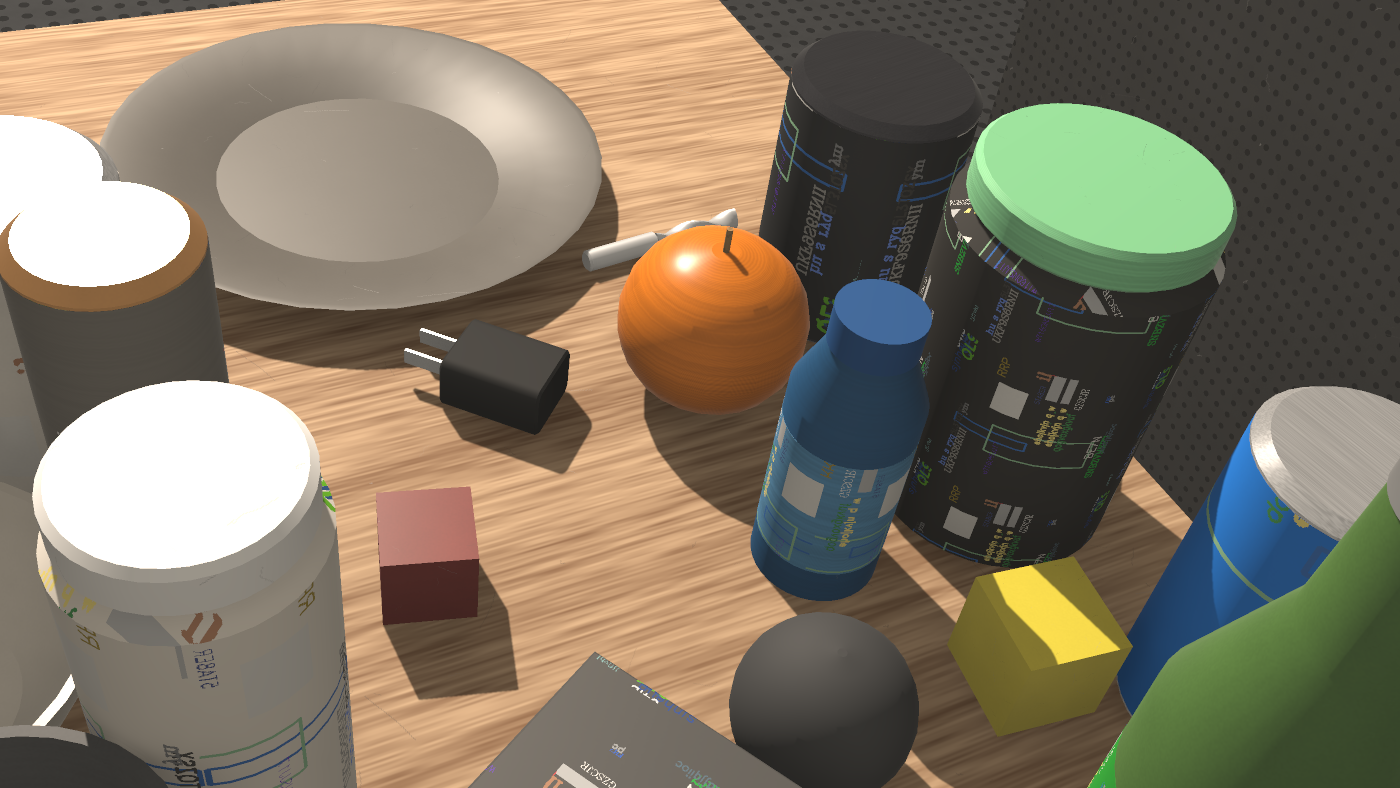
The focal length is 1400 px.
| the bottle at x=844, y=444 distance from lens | 16.9 inches. |
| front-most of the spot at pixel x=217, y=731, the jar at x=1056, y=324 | The spot at pixel x=217, y=731. |
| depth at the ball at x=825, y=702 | 15.4 inches. |
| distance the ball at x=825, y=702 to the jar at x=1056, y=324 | 5.2 inches. |
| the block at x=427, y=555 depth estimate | 17.2 inches. |
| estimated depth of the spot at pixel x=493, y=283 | 21.8 inches. |
